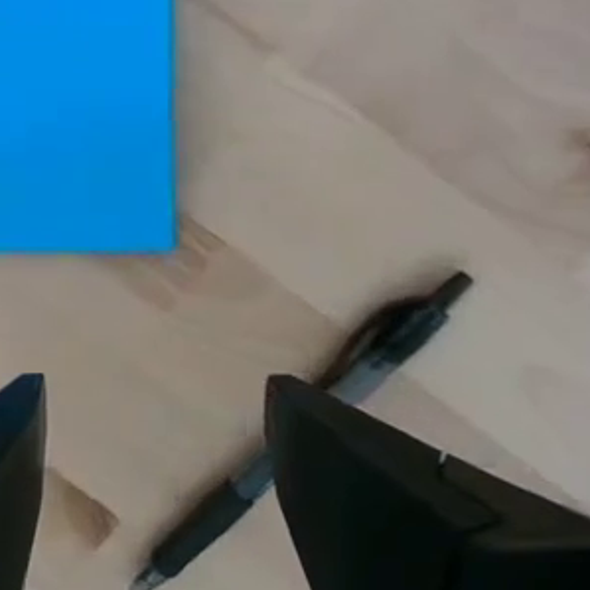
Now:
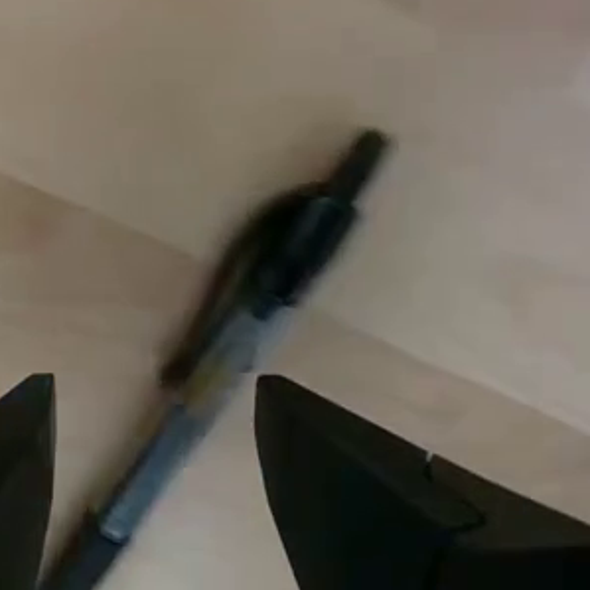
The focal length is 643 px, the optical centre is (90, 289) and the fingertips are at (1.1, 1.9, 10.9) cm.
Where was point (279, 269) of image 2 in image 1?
[387, 343]
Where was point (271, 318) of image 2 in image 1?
[378, 372]
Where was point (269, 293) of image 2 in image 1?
[379, 357]
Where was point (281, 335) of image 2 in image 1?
[380, 385]
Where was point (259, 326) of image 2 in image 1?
[371, 376]
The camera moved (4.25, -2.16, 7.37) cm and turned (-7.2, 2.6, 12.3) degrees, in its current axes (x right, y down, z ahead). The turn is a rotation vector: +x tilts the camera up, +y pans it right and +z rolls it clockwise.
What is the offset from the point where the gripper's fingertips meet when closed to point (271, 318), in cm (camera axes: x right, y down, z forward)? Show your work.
In image 1: (378, 372)
Lens distortion: small
Corrected for the turn = (378, 372) rotated by (7.2, -2.6, -12.3) degrees = (345, 232)
Shift in y = 232 - 318 = -86 px
Pixels from centre = 232 - 289 = -57 px
Depth = (focal length × move down - pixels from centre × move ahead) / shift = (643 × (-2.16) - (-57) × 7.37) / (-86) = (-1388.88 - (-420.09)) / (-86) = -968.79 / (-86) = 11.3 cm
Right of the camera = (x - centre x) × depth / focal length = (271 - 90) × 11.3 / 643 = 3.2 cm
Down from the camera = (y - centre y) × depth / focal length = (318 - 289) × 11.3 / 643 = 0.5 cm
From the fingertips = (right, down, depth) - fingertips = (3.2, 0.5, 11.3) - (1.1, 1.9, 10.9) = (2.1, -1.4, 0.4) cm
Between the fingers? maybe
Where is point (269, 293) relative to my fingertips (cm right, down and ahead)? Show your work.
In image 1: (379, 357)
Lens distortion: small
Corrected for the turn = (379, 357) rotated by (7.2, -2.6, -12.3) degrees = (344, 217)
Shift in y = 217 - 293 = -76 px
Pixels from centre = 217 - 289 = -72 px
Depth = (focal length × move down - pixels from centre × move ahead) / shift = (643 × (-2.16) - (-72) × 7.37) / (-76) = (-1388.88 - (-530.64)) / (-76) = -858.24 / (-76) = 11.3 cm
Right of the camera = (x - centre x) × depth / focal length = (269 - 90) × 11.3 / 643 = 3.1 cm
Down from the camera = (y - centre y) × depth / focal length = (293 - 289) × 11.3 / 643 = 0.1 cm
From the fingertips = (right, down, depth) - fingertips = (3.1, 0.1, 11.3) - (1.1, 1.9, 10.9) = (2.0, -1.8, 0.4) cm
Between the fingers? maybe
